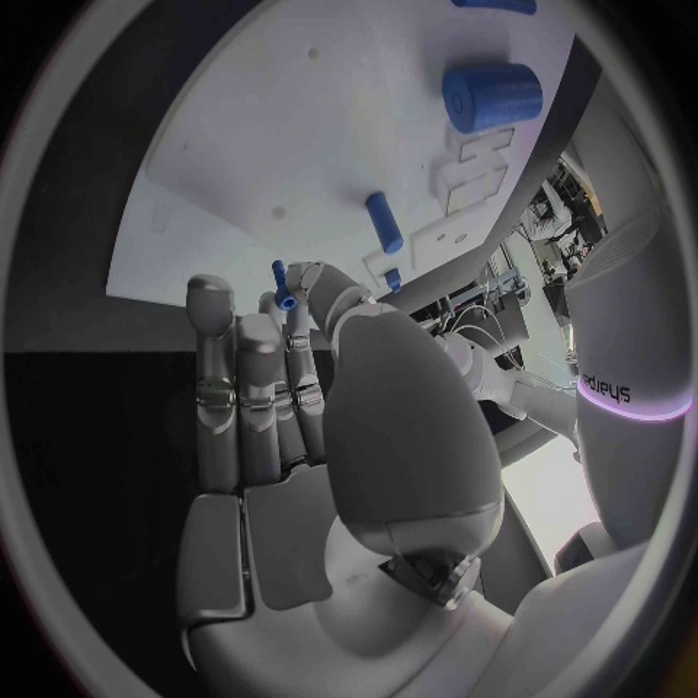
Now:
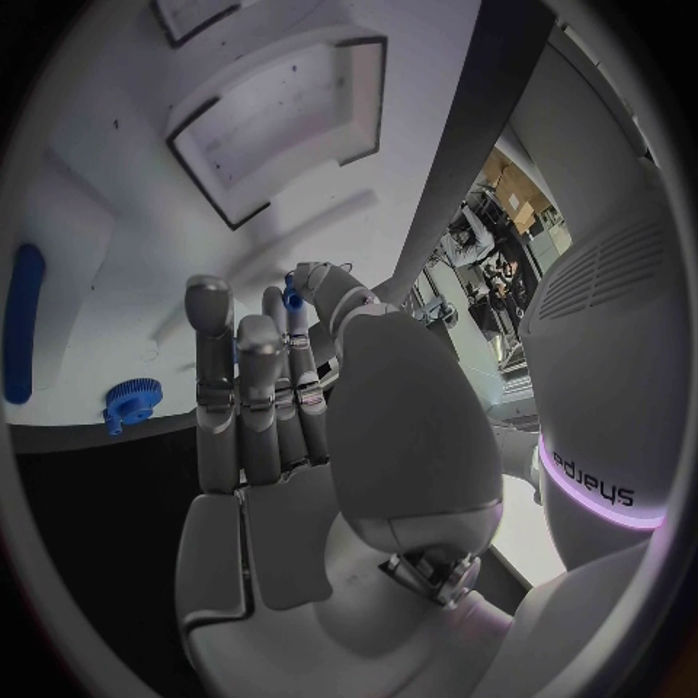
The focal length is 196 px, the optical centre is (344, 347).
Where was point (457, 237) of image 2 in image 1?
[534, 208]
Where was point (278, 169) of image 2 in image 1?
[467, 198]
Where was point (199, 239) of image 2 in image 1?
[419, 212]
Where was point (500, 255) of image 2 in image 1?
[578, 234]
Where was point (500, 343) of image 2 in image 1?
[571, 332]
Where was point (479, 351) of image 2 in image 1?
[549, 335]
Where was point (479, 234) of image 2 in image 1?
[556, 208]
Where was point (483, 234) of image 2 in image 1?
[560, 209]
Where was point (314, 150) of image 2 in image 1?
[479, 193]
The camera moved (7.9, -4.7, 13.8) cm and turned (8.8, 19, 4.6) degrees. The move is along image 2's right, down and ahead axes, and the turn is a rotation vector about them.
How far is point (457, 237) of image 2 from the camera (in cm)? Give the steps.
In image 1: (534, 208)
Lens distortion: too large to triangulate
Depth: about 221.0 cm
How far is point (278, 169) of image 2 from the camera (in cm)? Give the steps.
In image 1: (467, 198)
Lens distortion: too large to triangulate
Depth: about 5.7 cm
